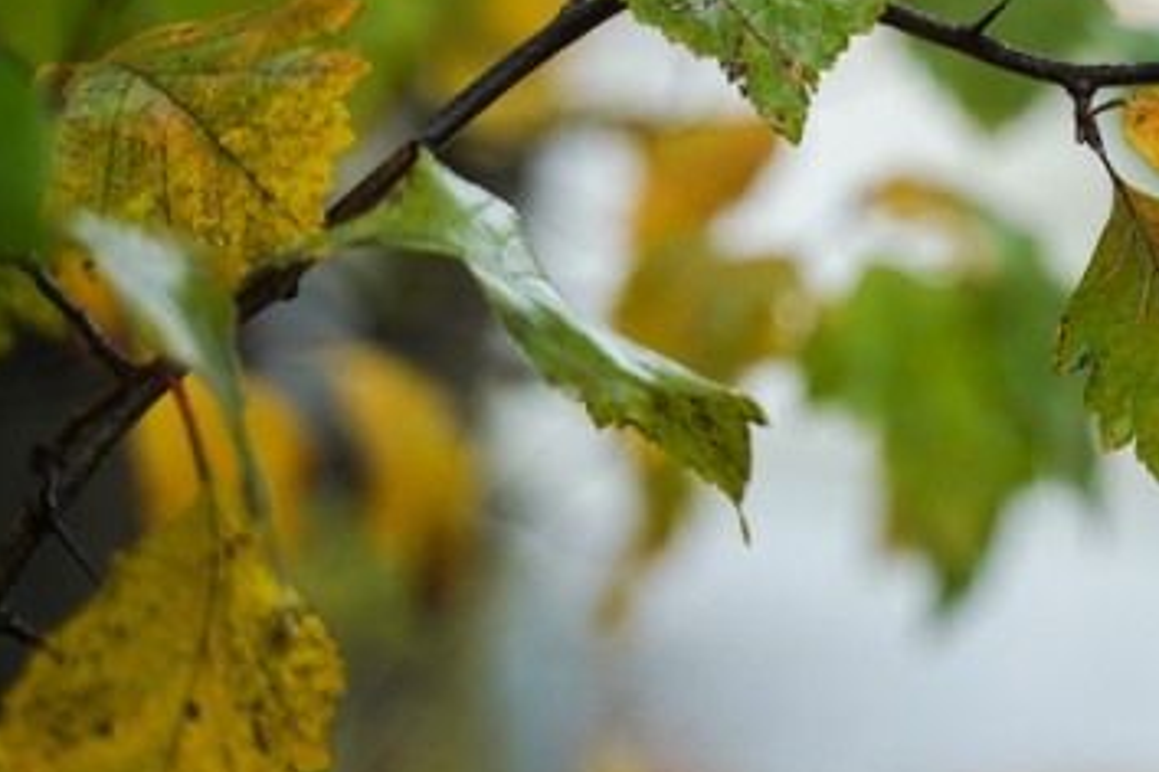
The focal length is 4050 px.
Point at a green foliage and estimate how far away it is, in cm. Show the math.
Location: (561, 328)
Opposite edges: (394, 194), (744, 469)
Apparent size = √((744 − 394)² + (469 − 194)²) = 445 px
True size ≈ 5.1 cm
Depth = focal length × true size / apparent size = 4050 × 5.1 / 445 = 46.4 cm
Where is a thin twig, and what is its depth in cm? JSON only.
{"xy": [1111, 70], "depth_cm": 47.7}
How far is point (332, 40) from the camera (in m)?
0.510
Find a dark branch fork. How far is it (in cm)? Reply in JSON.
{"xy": [496, 83], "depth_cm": 47.2}
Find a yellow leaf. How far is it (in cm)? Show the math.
Location: (214, 129)
Opposite edges: (50, 197), (365, 67)
Apparent size = √((365 − 50)² + (197 − 67)²) = 341 px
True size ≈ 4.2 cm
Depth = focal length × true size / apparent size = 4050 × 4.2 / 341 = 49.9 cm
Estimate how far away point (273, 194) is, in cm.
50.0
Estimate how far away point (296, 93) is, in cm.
49.9
